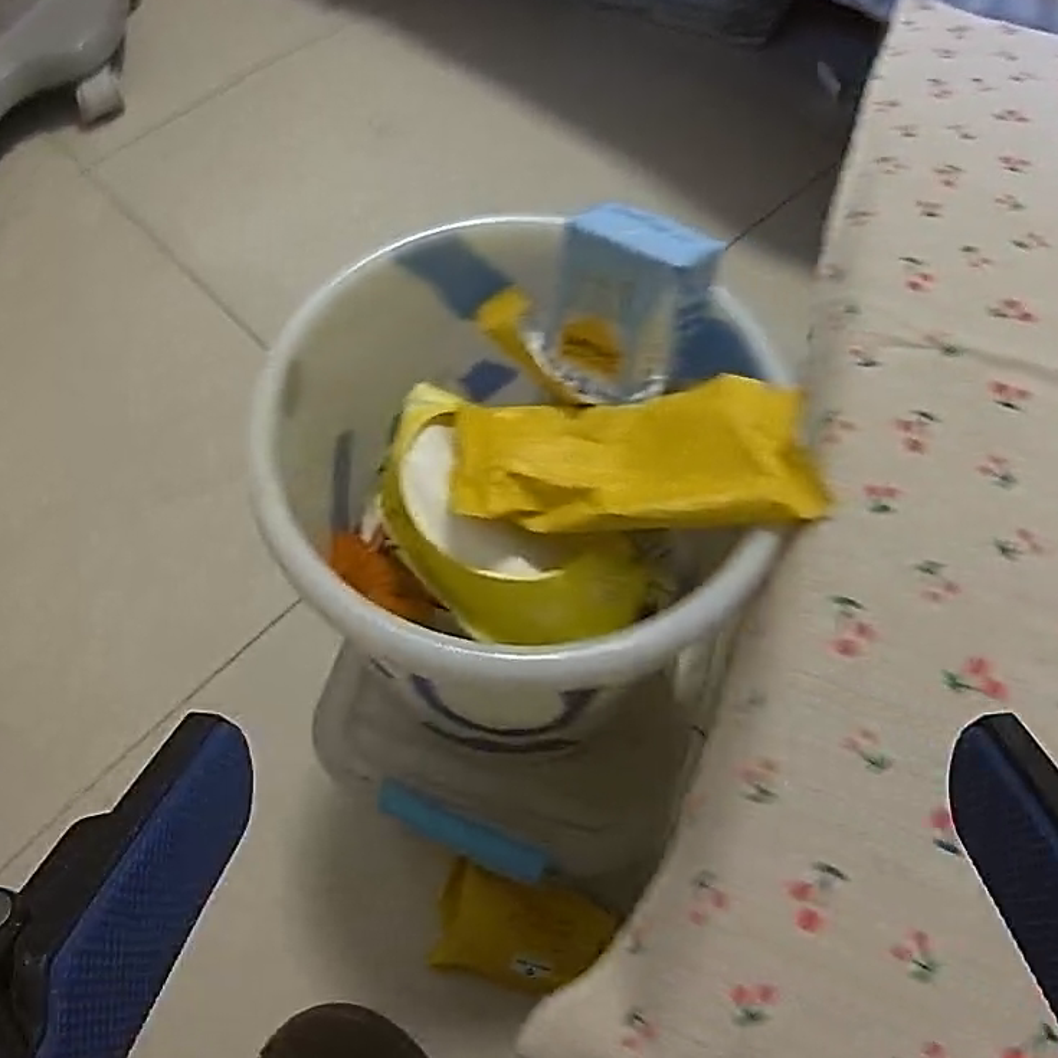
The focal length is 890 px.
[request] What's the span of the small yellow packet near (717, 455) along its longest direction?
[reply] Probably 11 cm.
[request] From this vantage point, how far off is the small yellow packet near (717, 455)?
[reply] The depth is 28 cm.
